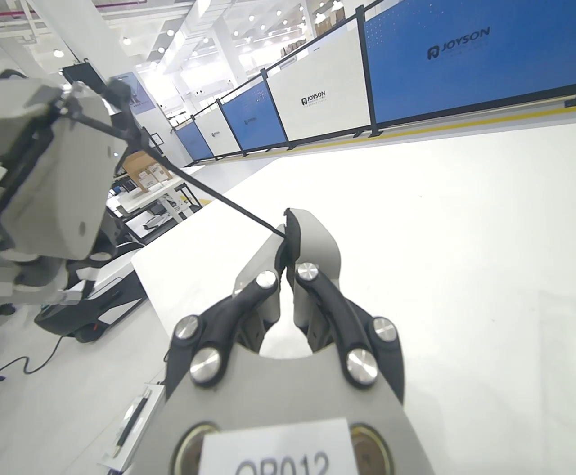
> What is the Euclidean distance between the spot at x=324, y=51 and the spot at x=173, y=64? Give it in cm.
Somewhere around 514.7 cm.
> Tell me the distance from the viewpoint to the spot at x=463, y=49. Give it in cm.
Depth: 156.6 cm.
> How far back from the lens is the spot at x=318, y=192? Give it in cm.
Maybe 43.4 cm.
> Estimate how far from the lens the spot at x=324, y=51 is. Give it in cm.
Estimated at 214.4 cm.
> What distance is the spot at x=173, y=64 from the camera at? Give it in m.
Looks like 5.201 m.
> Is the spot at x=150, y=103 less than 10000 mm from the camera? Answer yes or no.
yes
